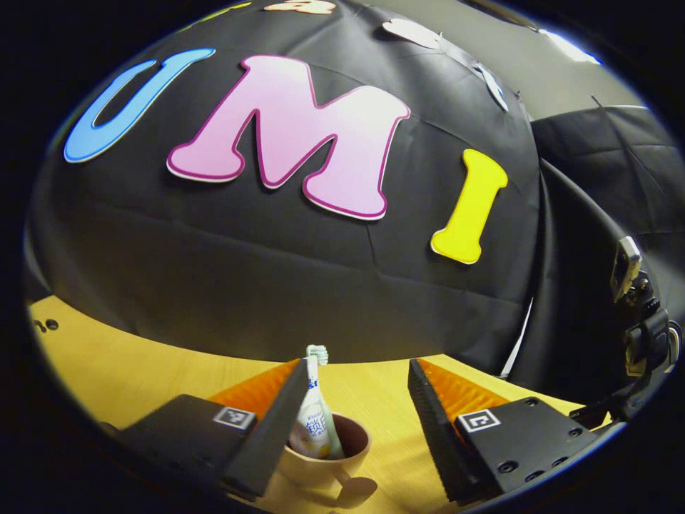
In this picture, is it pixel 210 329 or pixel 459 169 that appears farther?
pixel 459 169

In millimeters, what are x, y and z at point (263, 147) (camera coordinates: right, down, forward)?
(-120, -183, 289)

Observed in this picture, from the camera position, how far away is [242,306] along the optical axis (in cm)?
32.2

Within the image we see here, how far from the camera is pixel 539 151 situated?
56.4cm

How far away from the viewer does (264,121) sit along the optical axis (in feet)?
0.920

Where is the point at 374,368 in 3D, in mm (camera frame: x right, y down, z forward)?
(62, 257, 410)

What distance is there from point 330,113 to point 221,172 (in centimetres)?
21.1

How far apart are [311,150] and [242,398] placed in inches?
14.07

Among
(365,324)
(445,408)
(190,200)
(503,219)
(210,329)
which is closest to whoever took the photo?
(445,408)

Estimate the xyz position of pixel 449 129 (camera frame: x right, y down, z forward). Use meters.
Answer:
(0.247, -0.350, 0.422)

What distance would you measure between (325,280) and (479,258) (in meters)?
0.390

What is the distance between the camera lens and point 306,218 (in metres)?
0.337

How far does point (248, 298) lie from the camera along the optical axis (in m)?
0.324

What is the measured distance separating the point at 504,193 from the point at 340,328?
59.3 centimetres

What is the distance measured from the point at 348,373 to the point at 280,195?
0.368 metres

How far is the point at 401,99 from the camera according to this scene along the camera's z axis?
37.0 centimetres

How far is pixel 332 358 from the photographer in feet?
1.310

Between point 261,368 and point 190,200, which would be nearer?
point 190,200

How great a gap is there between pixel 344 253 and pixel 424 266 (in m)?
0.175

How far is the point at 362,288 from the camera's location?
1.271 feet

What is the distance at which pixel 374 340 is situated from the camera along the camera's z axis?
41.5 centimetres

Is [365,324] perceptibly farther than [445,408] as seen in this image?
Yes

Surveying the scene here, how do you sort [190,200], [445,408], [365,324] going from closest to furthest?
1. [445,408]
2. [190,200]
3. [365,324]
